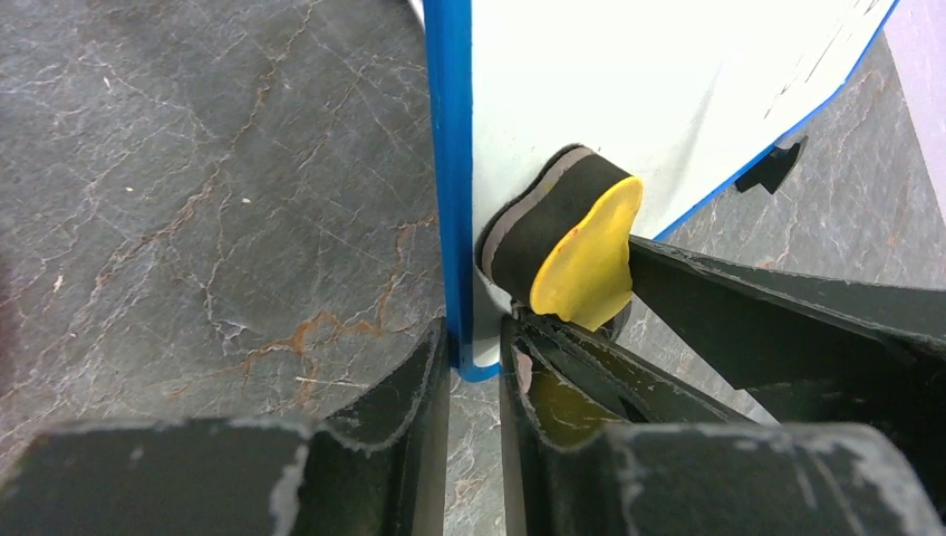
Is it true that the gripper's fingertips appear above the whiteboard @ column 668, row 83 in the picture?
no
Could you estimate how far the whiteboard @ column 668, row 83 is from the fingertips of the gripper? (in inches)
3.5in
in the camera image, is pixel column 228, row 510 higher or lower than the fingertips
lower
